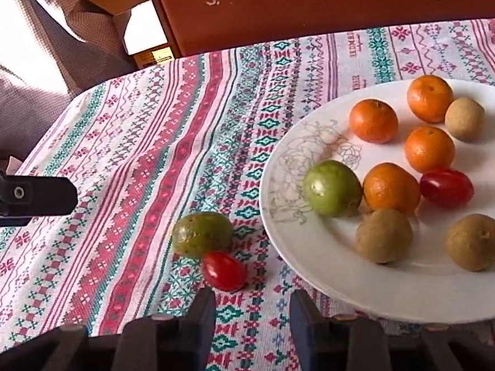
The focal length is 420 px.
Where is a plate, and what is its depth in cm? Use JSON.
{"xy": [422, 299], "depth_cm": 16.8}
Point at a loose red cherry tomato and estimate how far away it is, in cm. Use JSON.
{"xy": [223, 269], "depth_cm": 21.3}
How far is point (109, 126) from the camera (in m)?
0.411
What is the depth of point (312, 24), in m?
0.399
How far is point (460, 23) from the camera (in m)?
0.341
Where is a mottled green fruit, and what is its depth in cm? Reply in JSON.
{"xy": [201, 233], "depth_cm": 22.7}
